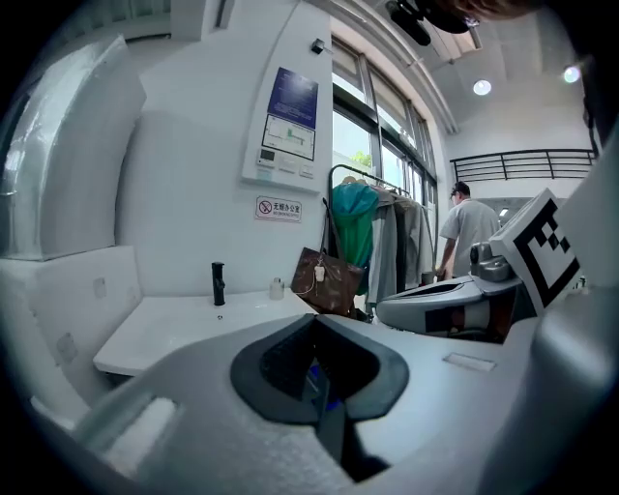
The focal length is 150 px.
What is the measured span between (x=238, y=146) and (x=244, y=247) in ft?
1.617

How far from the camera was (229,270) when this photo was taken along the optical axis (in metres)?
0.615

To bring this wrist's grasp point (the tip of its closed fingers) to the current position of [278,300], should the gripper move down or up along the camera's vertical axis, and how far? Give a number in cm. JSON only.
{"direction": "down", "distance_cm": 19.5}

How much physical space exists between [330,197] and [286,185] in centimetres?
26.4

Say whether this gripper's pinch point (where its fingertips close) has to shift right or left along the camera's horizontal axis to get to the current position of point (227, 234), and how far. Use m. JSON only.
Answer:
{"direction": "left", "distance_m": 0.384}

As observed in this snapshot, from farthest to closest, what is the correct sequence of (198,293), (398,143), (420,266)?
(398,143) > (420,266) > (198,293)

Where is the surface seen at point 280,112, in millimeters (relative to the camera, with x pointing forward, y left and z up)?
(618, 170, 721)

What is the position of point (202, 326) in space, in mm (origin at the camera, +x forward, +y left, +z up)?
(368, 349, -259)

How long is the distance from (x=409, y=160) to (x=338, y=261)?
98.22 inches

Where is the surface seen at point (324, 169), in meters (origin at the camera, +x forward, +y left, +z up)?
(0.795, -0.076, 0.445)

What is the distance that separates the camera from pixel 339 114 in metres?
1.288

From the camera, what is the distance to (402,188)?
196.1cm

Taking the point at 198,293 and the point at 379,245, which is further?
the point at 379,245

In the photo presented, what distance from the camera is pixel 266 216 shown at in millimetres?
693

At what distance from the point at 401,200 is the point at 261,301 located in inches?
42.08

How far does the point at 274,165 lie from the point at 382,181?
2.785 ft

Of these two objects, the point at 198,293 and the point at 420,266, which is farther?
the point at 420,266

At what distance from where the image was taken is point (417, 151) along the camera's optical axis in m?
2.132

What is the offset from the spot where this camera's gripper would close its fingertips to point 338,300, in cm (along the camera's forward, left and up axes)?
(59.4, -13.1, -22.3)

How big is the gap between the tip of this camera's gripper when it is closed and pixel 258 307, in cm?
53.0

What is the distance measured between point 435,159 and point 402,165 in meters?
2.176

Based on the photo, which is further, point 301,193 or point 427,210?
point 427,210

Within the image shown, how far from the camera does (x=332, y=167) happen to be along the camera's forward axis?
0.824m

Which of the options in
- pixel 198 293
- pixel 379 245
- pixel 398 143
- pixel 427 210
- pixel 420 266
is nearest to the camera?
pixel 198 293

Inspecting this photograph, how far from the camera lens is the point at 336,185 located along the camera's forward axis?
2.841ft

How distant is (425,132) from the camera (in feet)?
8.959

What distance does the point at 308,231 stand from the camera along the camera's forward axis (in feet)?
2.684
